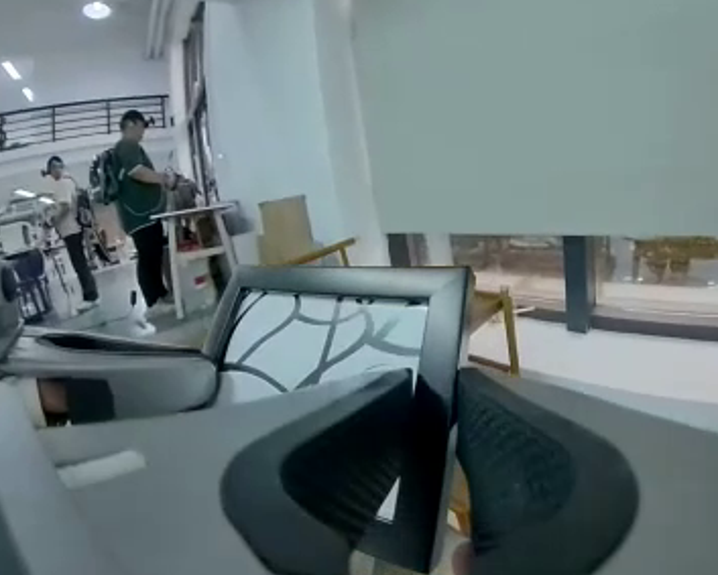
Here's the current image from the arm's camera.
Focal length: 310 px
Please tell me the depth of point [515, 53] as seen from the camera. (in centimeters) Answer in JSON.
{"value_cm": 63.6}

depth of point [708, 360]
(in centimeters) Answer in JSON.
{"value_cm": 50.0}

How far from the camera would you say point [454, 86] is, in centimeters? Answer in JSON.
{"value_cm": 83.9}

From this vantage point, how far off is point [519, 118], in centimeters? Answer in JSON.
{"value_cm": 71.4}

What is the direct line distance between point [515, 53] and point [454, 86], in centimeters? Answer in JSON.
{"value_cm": 24.2}

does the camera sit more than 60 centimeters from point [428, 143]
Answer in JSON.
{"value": true}

